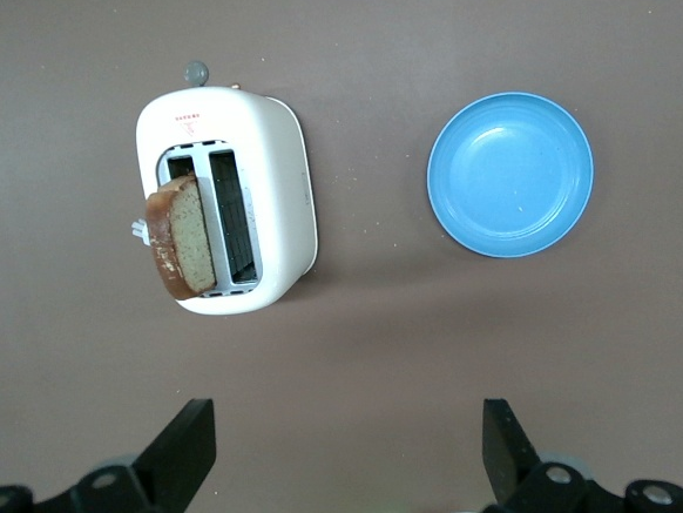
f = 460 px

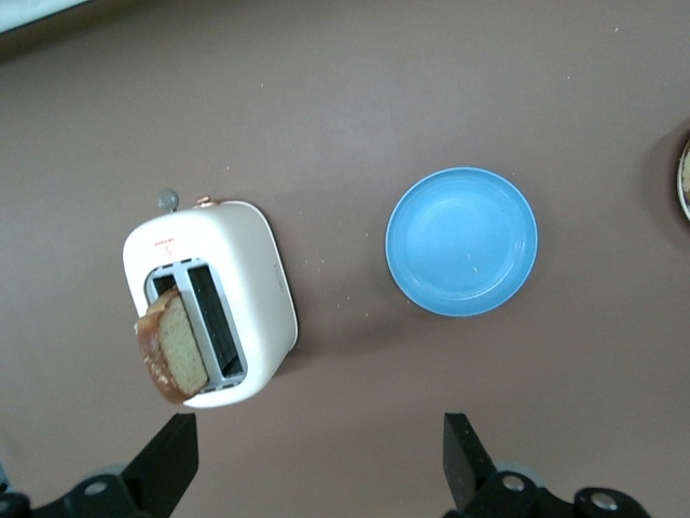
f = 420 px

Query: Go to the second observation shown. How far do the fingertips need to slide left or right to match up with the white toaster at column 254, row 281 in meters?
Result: It comes to 0.097 meters left.
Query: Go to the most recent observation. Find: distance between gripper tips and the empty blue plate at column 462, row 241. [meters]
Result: 0.447 meters from the fingertips.
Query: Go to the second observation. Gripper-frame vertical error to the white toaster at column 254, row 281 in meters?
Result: Jog 0.015 meters up.
